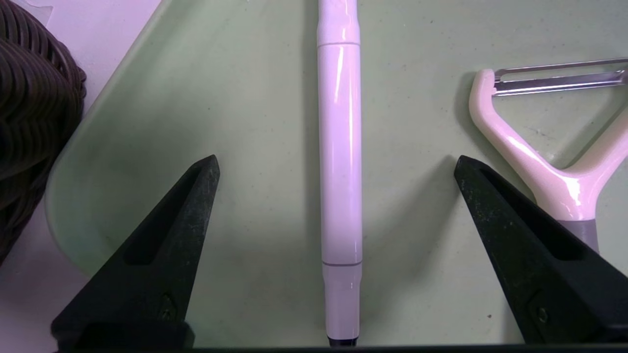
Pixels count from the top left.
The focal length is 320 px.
Question: The peeler at [540, 162] is how far from the camera, in m?
Answer: Approx. 0.115 m.

Question: the depth at pixel [38, 83], in m?
Answer: Approx. 0.094 m.

Question: Farther one, pixel [31, 125] or pixel [154, 81]?
Answer: Pixel [154, 81].

Question: Tell me how far into the scene pixel [559, 328] sits, measured from the camera. Answer in m.
Answer: Approx. 0.071 m.

